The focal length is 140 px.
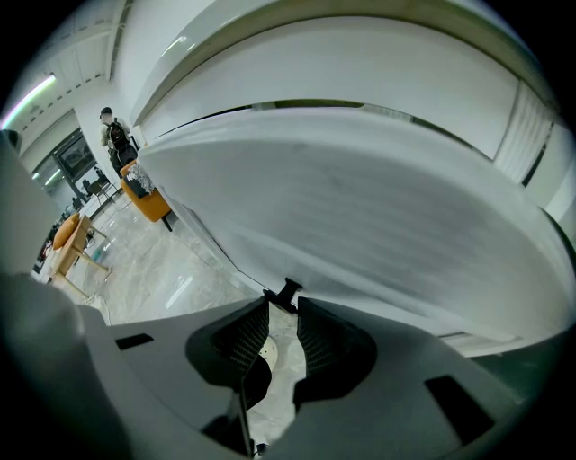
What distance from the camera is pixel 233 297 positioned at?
62.3 cm

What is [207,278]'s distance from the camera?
69.3cm

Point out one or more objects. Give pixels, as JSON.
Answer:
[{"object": "panel", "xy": [379, 216]}, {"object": "small black drawer handle", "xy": [286, 290]}]

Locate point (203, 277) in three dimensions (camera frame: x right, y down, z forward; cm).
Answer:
(-48.0, 26.2, 69.7)

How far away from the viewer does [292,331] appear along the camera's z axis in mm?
496

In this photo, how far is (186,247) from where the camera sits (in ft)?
2.740

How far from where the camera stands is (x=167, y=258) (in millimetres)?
789

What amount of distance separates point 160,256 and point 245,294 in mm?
772

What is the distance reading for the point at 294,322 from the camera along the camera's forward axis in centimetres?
51.0

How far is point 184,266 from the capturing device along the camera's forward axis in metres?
0.745

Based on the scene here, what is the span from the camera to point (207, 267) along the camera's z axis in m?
0.733

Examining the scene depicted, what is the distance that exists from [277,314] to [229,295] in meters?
0.276

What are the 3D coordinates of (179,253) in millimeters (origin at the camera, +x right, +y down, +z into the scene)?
(-754, 154, 807)
